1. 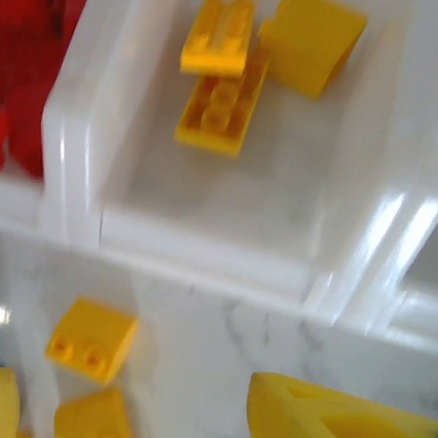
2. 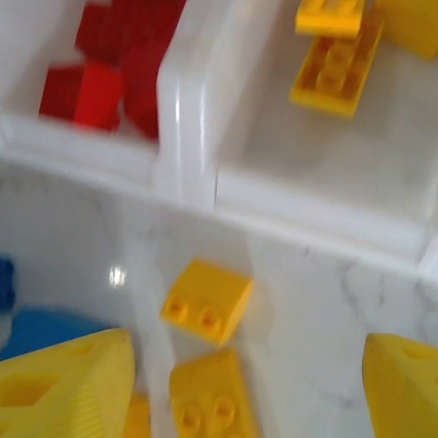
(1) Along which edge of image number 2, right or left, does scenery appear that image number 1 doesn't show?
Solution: left
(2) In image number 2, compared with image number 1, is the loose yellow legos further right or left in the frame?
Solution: right
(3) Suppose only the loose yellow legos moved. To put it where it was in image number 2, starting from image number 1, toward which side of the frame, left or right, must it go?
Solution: right
